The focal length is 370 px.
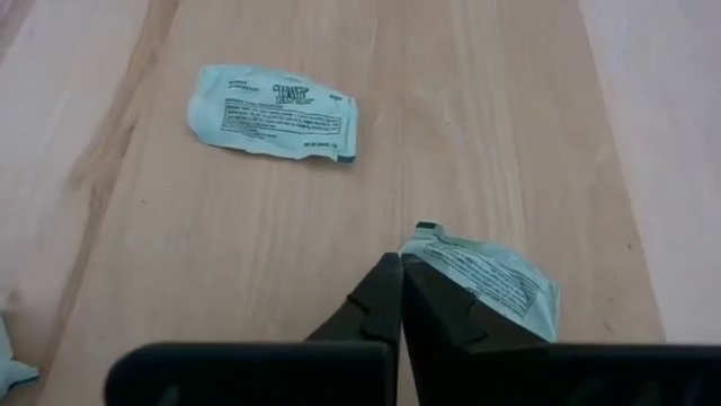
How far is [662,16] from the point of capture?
0.20 metres

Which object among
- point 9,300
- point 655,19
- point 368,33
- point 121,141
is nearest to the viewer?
point 9,300

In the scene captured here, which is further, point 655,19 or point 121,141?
point 655,19

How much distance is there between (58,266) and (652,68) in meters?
0.26

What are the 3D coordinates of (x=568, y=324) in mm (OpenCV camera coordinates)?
(70, 40, 122)

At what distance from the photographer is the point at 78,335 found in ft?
0.32

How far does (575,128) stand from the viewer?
0.16 meters

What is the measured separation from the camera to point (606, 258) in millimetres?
134

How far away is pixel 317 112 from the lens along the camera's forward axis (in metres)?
0.13

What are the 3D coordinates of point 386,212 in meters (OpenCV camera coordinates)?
(0.008, 0.003, 0.127)

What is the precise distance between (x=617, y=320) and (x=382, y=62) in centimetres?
13.2

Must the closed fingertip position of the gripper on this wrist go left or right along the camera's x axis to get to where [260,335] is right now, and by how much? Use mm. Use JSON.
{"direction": "left", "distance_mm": 40}

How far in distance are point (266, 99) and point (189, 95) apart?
2.8 cm

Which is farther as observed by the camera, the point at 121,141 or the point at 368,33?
the point at 368,33

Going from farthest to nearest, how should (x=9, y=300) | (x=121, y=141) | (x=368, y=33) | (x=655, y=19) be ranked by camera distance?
(x=655, y=19), (x=368, y=33), (x=121, y=141), (x=9, y=300)

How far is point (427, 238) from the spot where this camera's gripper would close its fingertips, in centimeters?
1.9

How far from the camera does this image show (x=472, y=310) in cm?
6.9

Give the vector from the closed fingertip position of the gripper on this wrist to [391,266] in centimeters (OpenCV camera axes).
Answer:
(-0.3, -0.3, -1.5)

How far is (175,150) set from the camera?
0.404 ft

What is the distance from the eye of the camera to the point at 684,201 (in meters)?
0.15

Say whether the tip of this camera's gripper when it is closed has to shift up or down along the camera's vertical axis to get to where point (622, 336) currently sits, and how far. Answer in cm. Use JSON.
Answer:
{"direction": "down", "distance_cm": 2.7}

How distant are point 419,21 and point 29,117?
0.15 meters

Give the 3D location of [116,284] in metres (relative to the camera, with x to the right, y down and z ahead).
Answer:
(-0.071, 0.023, 0.105)

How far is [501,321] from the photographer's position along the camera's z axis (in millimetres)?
65

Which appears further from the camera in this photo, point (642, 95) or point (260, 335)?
point (642, 95)

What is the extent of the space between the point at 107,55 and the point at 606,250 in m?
0.20

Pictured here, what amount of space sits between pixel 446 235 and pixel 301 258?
5.0cm
